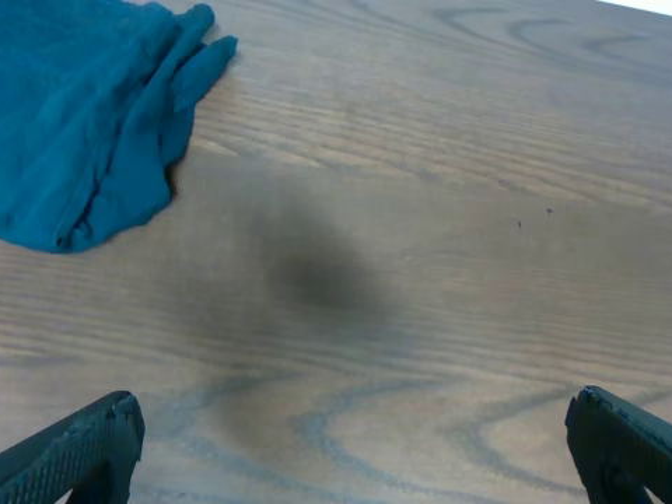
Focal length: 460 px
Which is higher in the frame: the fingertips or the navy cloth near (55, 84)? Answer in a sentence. The navy cloth near (55, 84) is higher in the frame.
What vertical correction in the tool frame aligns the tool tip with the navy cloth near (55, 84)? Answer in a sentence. The gripper's vertical error to the navy cloth near (55, 84), expressed in its own frame, is 0.035 metres up.
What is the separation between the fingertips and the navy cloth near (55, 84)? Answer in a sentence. The navy cloth is located 0.387 metres from the end effector's fingertips.
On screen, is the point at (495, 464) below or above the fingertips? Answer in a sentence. In the picture, the point at (495, 464) is below the fingertips.
